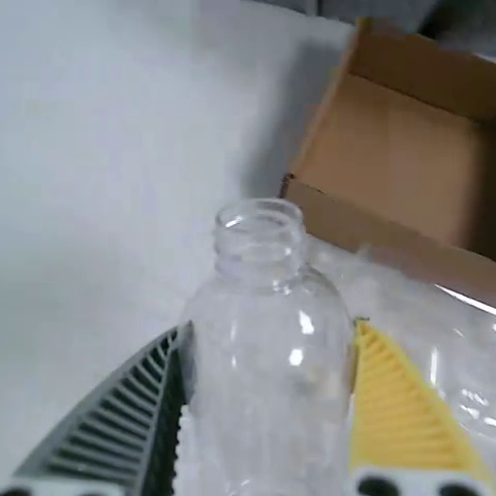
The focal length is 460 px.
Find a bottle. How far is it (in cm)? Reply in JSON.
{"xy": [236, 333], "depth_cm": 11.4}
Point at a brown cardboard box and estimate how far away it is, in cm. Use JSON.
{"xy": [429, 162], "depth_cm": 34.5}
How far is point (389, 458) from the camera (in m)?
0.083
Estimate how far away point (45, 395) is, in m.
0.257
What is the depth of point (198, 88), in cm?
36.6
